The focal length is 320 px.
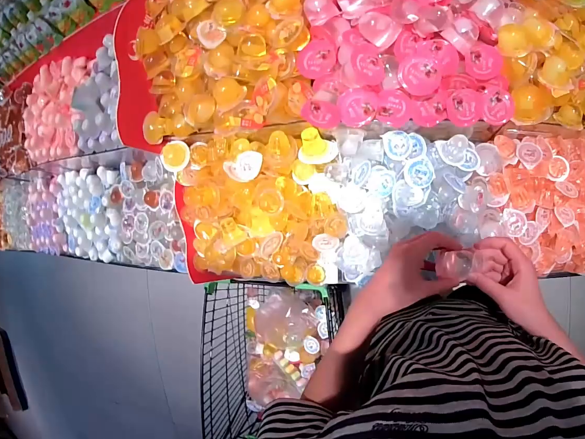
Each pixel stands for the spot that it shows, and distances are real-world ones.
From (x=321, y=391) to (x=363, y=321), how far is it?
0.131 m

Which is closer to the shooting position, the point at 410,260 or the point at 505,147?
the point at 410,260

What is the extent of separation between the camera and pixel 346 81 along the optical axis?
41.4 cm

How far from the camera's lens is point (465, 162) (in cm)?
44.4

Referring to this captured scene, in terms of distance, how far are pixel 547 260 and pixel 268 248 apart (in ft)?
1.786

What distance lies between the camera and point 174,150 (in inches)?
21.64

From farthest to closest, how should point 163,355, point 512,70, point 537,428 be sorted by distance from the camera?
point 163,355 → point 512,70 → point 537,428

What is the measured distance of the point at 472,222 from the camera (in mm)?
480

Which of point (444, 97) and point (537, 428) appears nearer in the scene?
point (537, 428)

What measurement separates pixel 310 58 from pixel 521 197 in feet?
1.395

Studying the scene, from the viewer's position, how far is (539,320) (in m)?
0.306

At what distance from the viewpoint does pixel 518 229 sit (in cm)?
45.5

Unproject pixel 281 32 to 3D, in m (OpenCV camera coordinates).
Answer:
(-0.032, -0.263, 0.405)

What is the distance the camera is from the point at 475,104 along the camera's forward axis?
37.5 cm

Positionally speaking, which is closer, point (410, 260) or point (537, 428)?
point (537, 428)

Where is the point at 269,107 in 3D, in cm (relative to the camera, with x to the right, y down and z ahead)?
(-3.8, -15.7, 44.0)

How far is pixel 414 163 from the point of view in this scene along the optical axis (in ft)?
1.517

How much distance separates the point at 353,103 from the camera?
16.66 inches

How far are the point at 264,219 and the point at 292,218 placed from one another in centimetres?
5.2

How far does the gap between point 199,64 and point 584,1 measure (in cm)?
61.9

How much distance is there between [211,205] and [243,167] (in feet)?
0.371

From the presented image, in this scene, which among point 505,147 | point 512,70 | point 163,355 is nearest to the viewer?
point 512,70

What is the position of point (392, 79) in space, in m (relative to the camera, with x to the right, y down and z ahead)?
(0.131, -0.198, 0.402)
